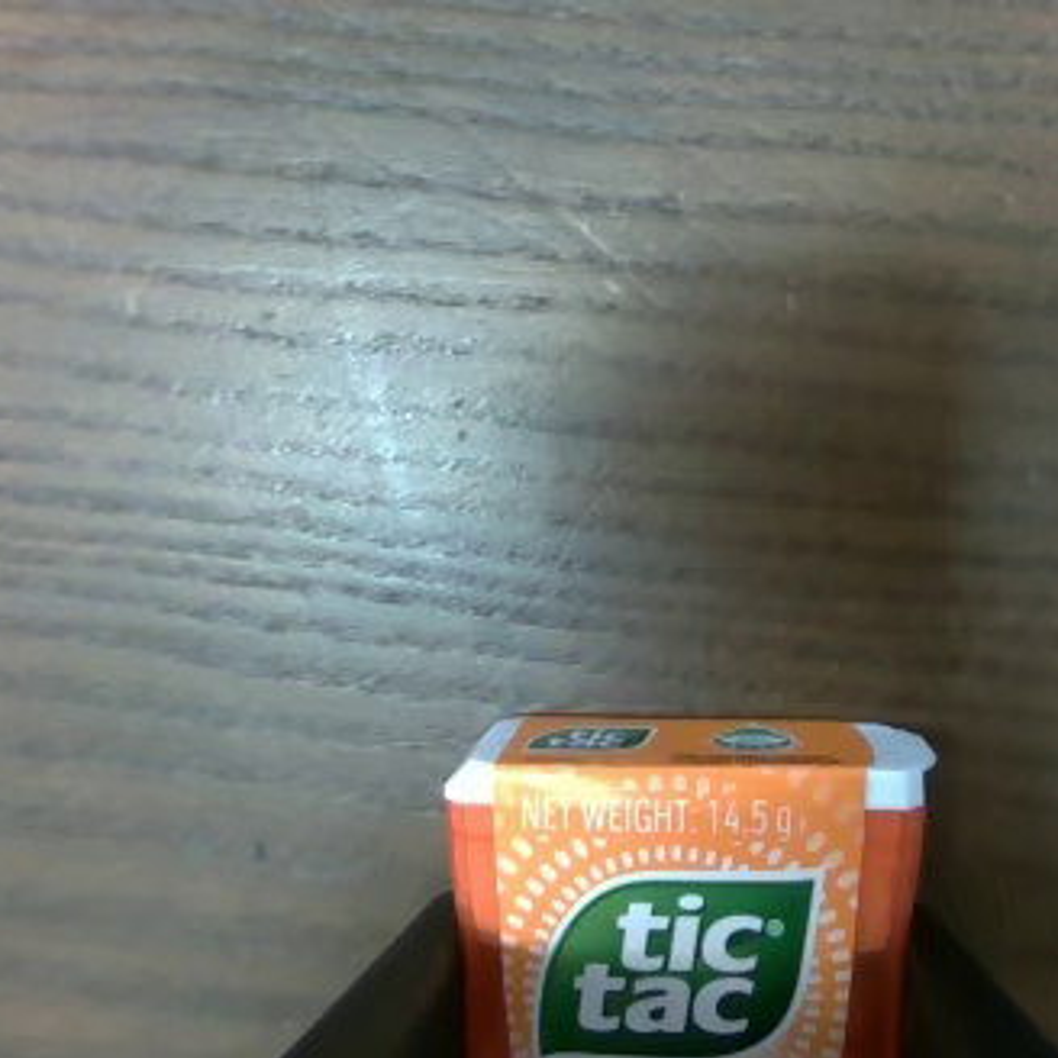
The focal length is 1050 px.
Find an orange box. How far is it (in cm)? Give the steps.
Pixel: (688, 849)
Opposite edges: (462, 938), (908, 938)
Size in pixels = 908 - 462 = 446 px
True size ~ 3.3 cm
Distance = focal length * true size / size in pixels = 1050 * 3.3 / 446 = 7.8 cm
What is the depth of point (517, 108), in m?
0.092
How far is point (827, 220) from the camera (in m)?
0.093
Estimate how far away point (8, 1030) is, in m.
0.100
